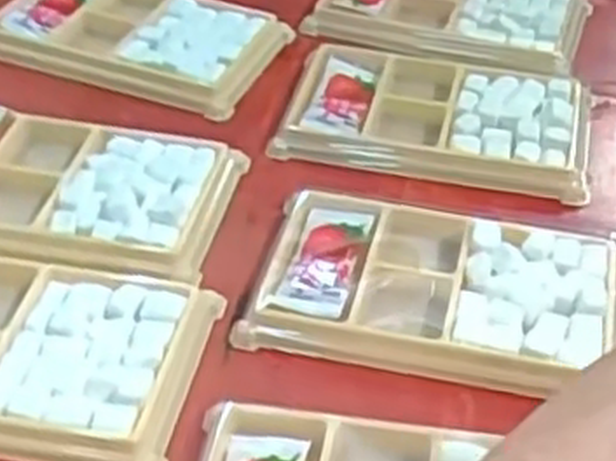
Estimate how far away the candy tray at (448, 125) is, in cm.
46.8
